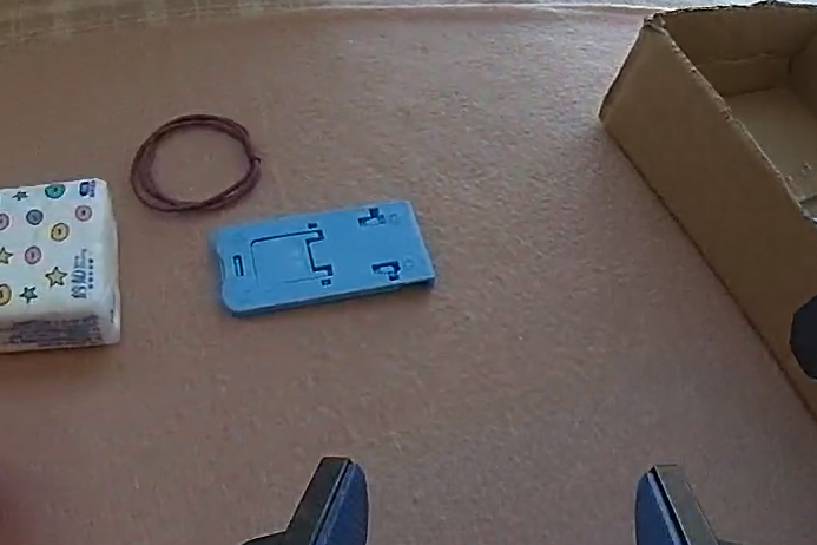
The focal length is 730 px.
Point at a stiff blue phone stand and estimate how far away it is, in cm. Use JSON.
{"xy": [322, 256], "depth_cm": 25.7}
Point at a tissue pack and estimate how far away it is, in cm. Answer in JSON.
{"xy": [15, 266], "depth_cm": 19.3}
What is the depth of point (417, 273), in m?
0.26
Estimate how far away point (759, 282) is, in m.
0.29
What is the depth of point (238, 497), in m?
0.21
